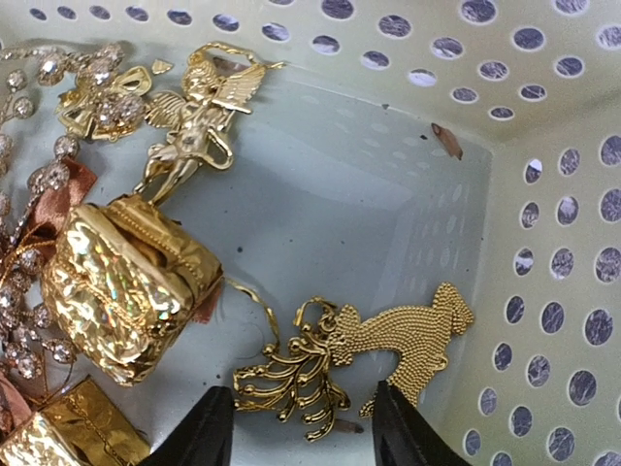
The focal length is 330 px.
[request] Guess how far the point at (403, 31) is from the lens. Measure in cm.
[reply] Somewhere near 7.1 cm.
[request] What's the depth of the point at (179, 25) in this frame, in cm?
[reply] 8.5 cm or so.
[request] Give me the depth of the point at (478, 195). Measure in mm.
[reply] Somewhere near 107 mm.
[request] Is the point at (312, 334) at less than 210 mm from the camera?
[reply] yes
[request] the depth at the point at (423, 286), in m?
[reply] 0.103 m.
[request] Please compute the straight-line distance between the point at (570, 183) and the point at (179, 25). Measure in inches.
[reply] 4.9 in or so.
